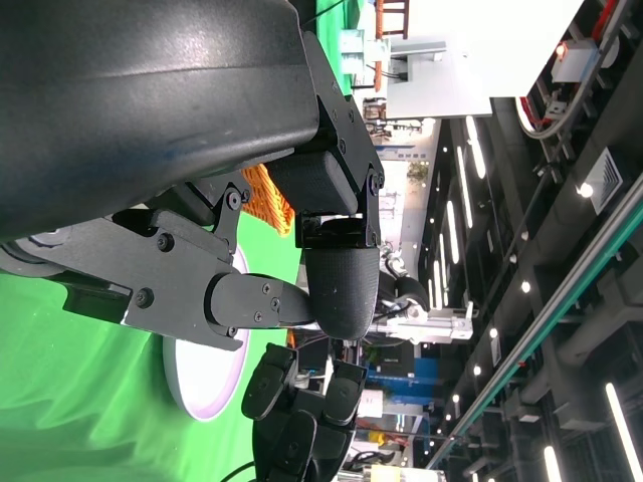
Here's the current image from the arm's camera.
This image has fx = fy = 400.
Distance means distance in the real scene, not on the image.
The direct distance between the point at (441, 234) and the point at (340, 203) works out to 22.0ft.
Comparing the point at (431, 177) and the point at (143, 344), the smaller distance from the camera belongs to the point at (143, 344).
Looking at the point at (585, 279) and the point at (189, 98), the one further back is the point at (585, 279).
The depth of the point at (340, 203) is 0.4ft.
